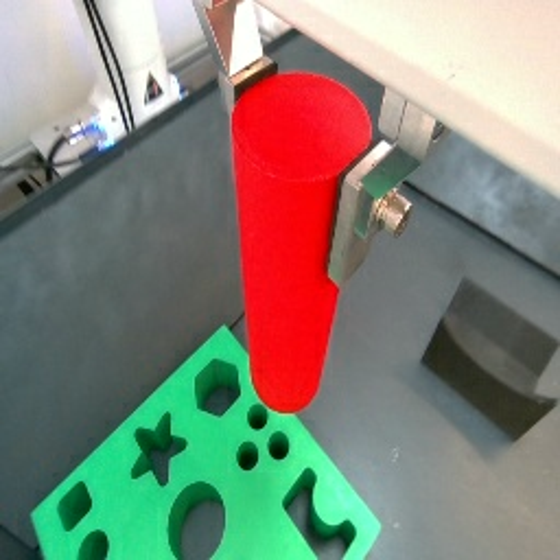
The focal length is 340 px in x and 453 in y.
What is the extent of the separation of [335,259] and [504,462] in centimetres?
37.5

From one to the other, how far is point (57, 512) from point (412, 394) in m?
0.393

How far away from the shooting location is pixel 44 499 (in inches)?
12.77

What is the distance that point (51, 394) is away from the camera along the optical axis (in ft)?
1.161

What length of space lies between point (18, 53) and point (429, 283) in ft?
2.938

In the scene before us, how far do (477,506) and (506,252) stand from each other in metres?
0.309

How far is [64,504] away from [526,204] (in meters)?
0.663

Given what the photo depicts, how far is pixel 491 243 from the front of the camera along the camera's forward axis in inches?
21.27

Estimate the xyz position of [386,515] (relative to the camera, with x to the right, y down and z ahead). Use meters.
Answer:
(0.119, 0.184, 0.358)

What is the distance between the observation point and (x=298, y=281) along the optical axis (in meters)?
0.147

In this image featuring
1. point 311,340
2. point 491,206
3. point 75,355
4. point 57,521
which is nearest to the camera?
point 311,340

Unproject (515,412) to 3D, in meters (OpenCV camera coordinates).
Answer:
(0.265, 0.107, 0.371)

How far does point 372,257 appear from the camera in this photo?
0.532 m

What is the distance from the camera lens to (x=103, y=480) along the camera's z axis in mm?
332

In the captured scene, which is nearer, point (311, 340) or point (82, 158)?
point (311, 340)

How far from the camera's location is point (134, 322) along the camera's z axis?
399 mm

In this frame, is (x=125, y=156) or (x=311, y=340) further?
(x=125, y=156)

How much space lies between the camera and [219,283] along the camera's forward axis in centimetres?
45.8

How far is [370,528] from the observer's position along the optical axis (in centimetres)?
30.8

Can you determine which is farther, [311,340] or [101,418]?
[101,418]

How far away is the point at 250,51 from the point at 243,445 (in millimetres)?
291

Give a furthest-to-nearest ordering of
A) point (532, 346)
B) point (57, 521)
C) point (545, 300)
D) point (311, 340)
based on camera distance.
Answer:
point (545, 300) → point (532, 346) → point (57, 521) → point (311, 340)

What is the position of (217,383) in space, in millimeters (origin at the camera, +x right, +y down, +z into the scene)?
(-69, 95, 426)
